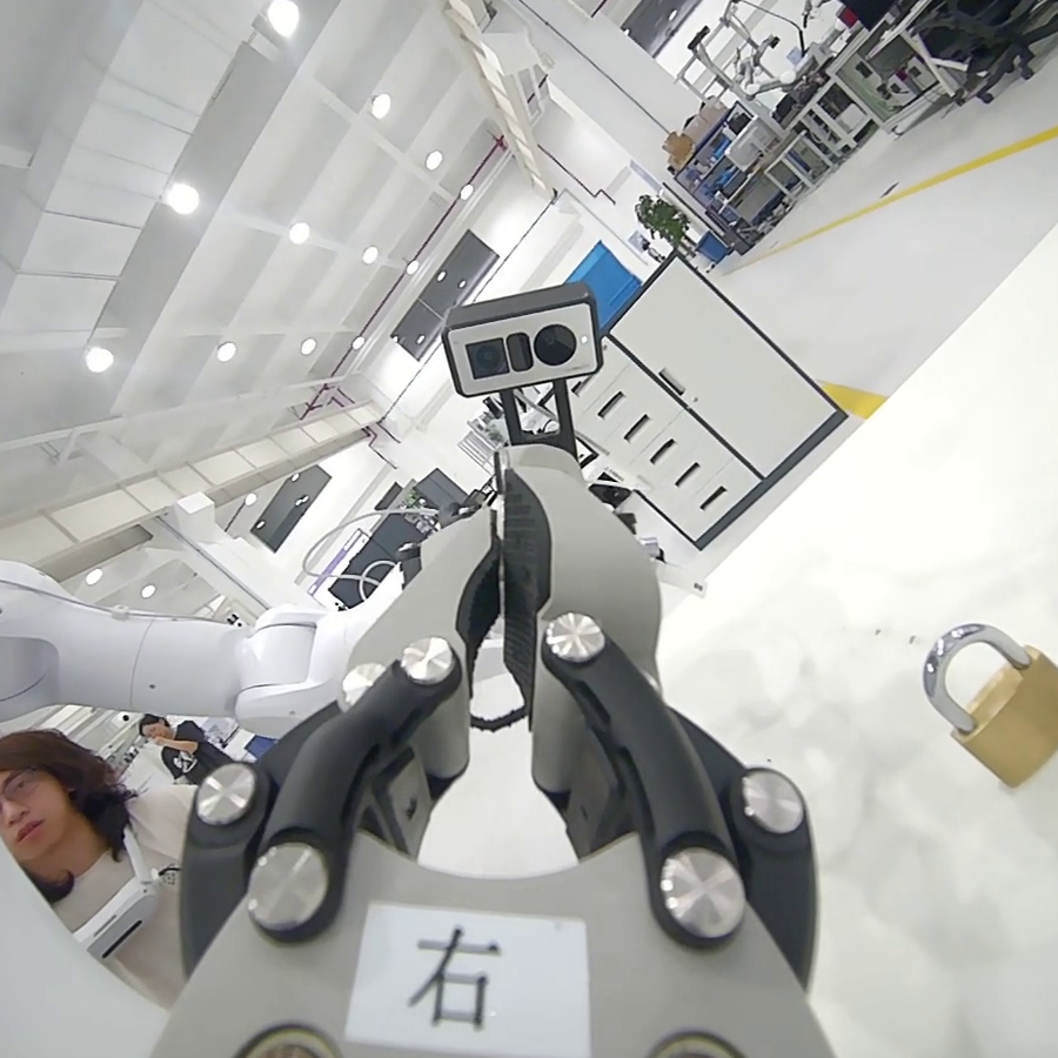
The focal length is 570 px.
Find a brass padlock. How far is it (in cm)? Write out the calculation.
Pixel: (1017, 722)
Opposite edges: (957, 739), (1037, 650)
Size in the image = √((1037 - 957)² + (739 - 650)²) = 120 px
Actual size ≈ 4.3 cm
Depth = focal length · actual size / size in the image = 570 · 4.3 / 120 = 20.4 cm
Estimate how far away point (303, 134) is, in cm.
400.8
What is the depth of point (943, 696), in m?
0.204
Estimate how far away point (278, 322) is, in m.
5.376
